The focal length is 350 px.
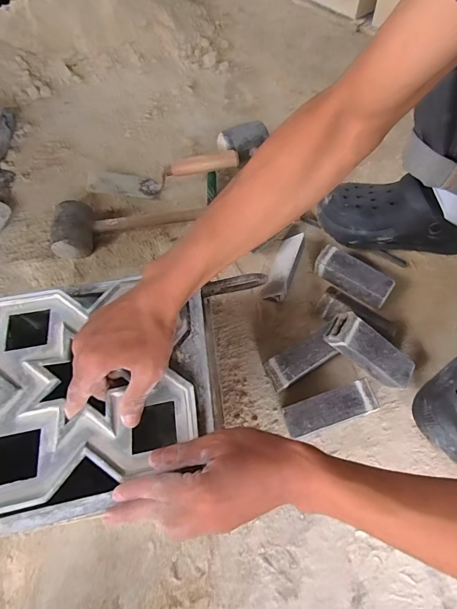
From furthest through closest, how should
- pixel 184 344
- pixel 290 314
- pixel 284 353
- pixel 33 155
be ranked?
pixel 33 155 > pixel 290 314 > pixel 284 353 > pixel 184 344

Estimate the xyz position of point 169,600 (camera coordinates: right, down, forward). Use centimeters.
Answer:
(-5.5, 30.5, 42.0)

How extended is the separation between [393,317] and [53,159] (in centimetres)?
69.4

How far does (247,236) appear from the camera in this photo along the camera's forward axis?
32.7 centimetres

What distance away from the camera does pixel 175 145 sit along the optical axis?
0.74 metres

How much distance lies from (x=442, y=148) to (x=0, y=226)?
69.8cm

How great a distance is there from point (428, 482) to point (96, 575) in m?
0.37

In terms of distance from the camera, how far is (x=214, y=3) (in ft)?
3.17

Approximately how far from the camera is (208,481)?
0.30m

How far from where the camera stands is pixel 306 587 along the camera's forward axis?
1.316ft

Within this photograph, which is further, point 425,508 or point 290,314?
point 290,314

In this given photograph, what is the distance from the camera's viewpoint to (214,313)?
1.810 ft

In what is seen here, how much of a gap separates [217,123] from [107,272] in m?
0.44

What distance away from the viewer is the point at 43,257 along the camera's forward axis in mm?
607

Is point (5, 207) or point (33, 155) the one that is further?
point (33, 155)

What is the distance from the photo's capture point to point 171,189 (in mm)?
678

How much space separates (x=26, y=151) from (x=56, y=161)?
0.232 ft

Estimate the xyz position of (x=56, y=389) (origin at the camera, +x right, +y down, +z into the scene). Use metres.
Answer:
(-0.159, 0.077, 0.380)

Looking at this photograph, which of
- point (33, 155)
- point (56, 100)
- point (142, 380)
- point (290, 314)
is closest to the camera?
point (142, 380)

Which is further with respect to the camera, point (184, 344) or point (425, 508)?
point (184, 344)

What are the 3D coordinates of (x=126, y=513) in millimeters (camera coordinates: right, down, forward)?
(-80, 170, 333)

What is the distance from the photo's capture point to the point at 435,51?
201mm

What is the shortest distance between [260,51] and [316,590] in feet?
3.59
